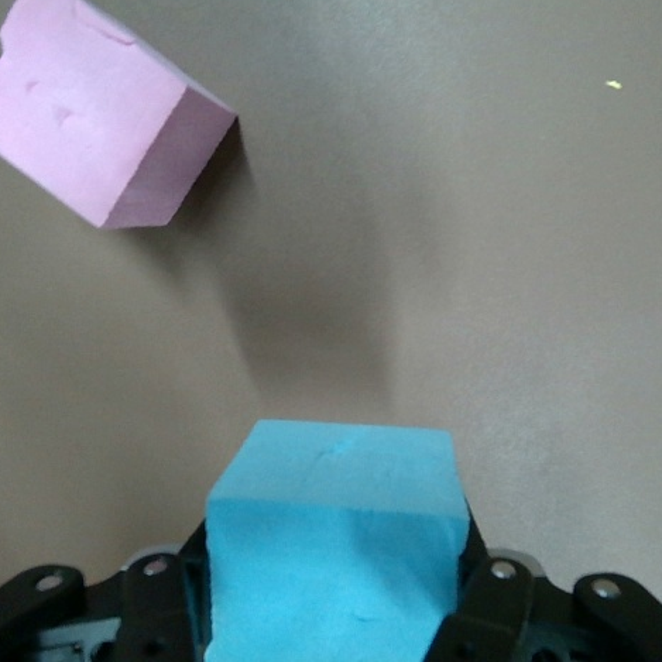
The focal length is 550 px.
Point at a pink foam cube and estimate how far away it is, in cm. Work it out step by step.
Position in the image: (93, 119)
Edge pixels: (37, 183), (142, 41)
Size in pixels = √((142 − 37)² + (183 − 41)²) = 177 px
Actual size ≈ 6.2 cm
Distance = focal length × actual size ÷ size in pixels = 550 × 6.2 ÷ 177 = 19.3 cm
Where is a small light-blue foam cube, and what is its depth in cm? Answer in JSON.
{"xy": [335, 542], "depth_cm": 12.0}
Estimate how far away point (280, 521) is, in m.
0.120
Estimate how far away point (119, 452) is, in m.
0.276
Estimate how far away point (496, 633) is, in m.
0.088
